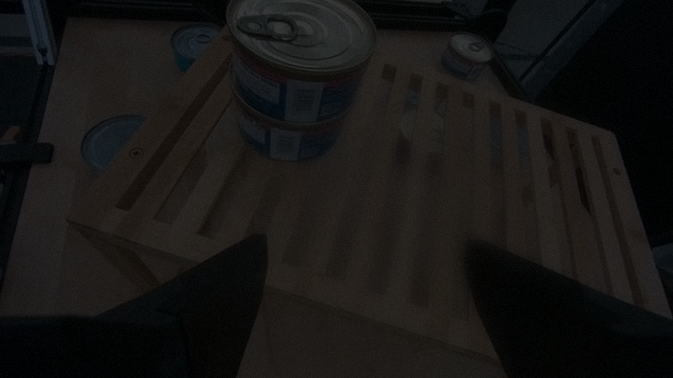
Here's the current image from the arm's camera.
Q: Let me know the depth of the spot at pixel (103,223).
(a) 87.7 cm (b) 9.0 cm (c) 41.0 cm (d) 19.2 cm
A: d
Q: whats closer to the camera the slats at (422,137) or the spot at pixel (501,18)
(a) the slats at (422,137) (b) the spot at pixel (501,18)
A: a
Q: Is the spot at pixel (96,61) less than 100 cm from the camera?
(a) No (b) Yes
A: b
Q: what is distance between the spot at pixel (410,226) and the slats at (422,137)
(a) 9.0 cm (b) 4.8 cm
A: a
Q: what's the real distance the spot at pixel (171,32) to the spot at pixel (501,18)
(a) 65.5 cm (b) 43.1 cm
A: a
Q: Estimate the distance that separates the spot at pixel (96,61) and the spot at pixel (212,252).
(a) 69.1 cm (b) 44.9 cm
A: b
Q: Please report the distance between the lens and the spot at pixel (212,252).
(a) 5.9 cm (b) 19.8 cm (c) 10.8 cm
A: b
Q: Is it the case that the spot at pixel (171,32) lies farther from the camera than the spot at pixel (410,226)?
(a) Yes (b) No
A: a
